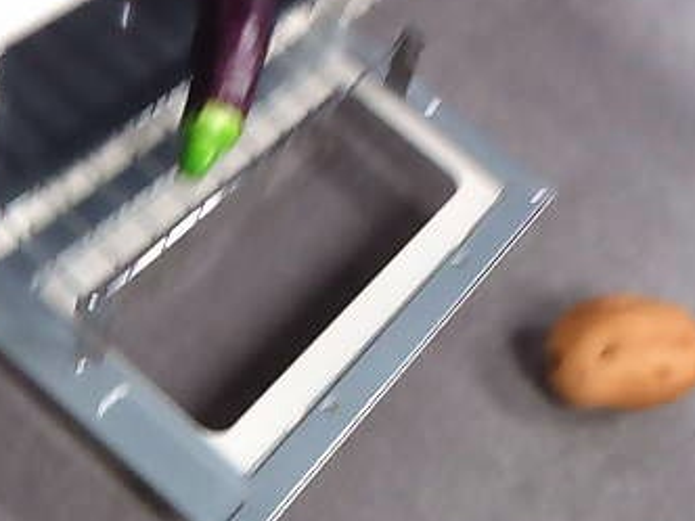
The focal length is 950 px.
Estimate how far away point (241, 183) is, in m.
0.522
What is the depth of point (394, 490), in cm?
47.3
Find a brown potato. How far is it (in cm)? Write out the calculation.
Position in the image: (624, 350)
Opposite edges: (632, 296), (632, 409)
Size in pixels = 409 - 296 = 113 px
Real size: about 6.0 cm
Depth = focal length * real size / size in pixels = 950 * 6.0 / 113 = 50.4 cm
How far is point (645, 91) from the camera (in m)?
0.671
